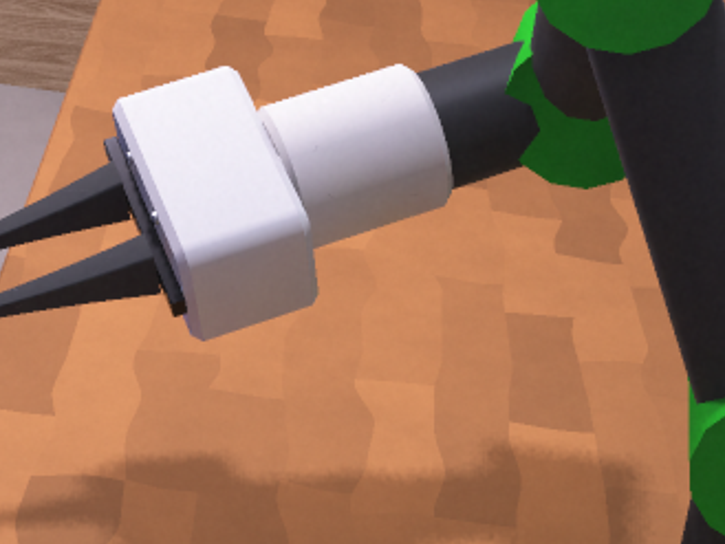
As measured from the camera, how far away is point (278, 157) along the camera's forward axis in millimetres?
847

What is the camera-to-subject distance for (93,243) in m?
1.165

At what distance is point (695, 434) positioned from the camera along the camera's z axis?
79.6 cm

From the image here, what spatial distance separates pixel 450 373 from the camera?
1.082 metres

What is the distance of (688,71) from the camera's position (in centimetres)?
73.7

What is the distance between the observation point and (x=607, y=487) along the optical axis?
1003 millimetres

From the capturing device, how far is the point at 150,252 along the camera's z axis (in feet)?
2.747
